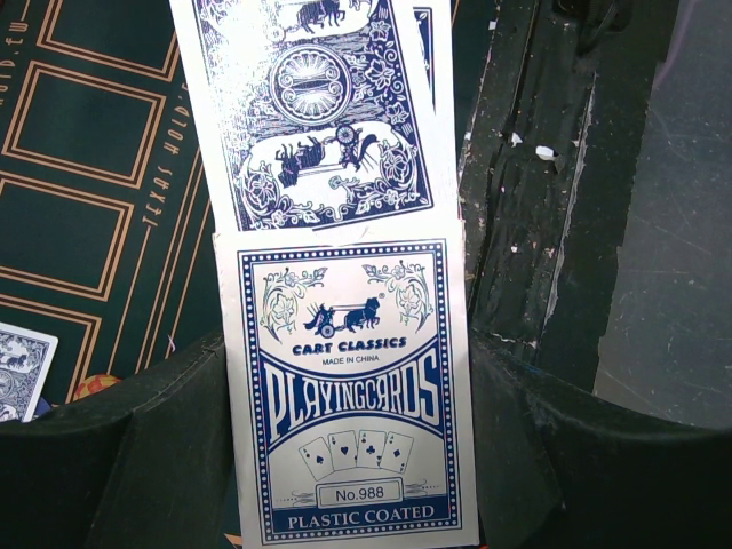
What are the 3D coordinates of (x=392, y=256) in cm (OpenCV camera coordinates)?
(0.9, -0.6, 11.7)

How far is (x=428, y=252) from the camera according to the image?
0.387ft

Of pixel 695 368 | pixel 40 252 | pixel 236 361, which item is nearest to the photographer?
pixel 236 361

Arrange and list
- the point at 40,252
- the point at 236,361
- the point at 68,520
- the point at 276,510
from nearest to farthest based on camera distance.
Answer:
1. the point at 68,520
2. the point at 276,510
3. the point at 236,361
4. the point at 40,252

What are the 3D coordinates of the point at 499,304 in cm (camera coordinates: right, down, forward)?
(12.1, 2.3, 38.3)

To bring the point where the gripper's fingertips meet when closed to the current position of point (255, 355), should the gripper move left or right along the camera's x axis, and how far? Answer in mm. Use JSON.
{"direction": "left", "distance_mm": 24}

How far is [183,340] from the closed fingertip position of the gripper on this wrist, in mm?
244

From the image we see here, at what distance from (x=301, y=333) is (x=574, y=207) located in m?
0.352

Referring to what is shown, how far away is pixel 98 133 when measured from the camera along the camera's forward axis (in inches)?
13.90

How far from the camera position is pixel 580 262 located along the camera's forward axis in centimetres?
38.8

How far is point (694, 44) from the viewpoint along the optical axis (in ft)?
1.359

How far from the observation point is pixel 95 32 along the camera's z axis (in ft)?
1.173

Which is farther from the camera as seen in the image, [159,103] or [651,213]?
[651,213]

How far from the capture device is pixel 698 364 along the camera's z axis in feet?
1.295

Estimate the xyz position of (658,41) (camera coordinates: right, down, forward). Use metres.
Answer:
(0.279, -0.219, 0.410)

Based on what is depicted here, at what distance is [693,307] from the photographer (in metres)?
0.397

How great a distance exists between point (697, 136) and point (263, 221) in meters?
0.461

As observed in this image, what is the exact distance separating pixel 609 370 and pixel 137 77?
46.5 cm

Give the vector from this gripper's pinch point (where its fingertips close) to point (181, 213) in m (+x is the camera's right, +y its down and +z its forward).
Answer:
(-0.139, -0.070, 0.207)

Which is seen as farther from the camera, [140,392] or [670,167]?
[670,167]

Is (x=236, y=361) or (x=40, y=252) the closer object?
(x=236, y=361)

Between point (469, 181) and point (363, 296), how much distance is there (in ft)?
1.017

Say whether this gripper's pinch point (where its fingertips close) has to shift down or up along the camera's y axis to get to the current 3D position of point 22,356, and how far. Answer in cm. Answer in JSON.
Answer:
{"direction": "down", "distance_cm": 4.1}

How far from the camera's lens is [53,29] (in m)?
0.355

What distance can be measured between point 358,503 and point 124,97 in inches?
14.46

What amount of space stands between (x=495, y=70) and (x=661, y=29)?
167 millimetres

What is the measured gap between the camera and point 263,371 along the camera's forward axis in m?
0.115
